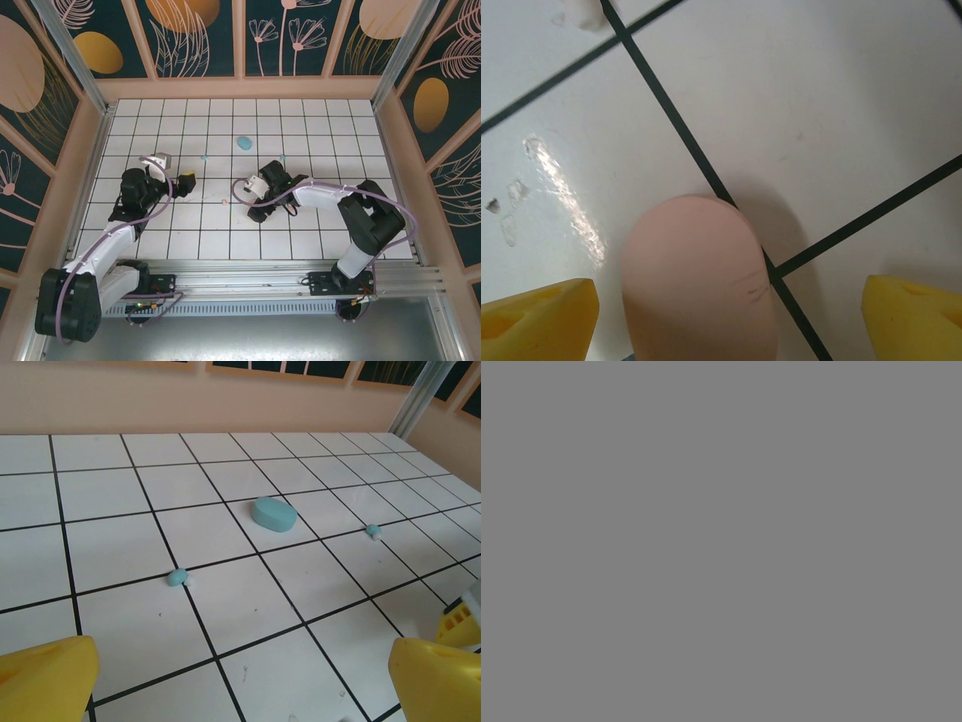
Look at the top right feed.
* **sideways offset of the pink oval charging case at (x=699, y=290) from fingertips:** Left by 0.8 centimetres.
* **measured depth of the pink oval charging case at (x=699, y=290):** 8.6 centimetres.
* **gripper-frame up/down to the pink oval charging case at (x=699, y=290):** Up by 0.6 centimetres.
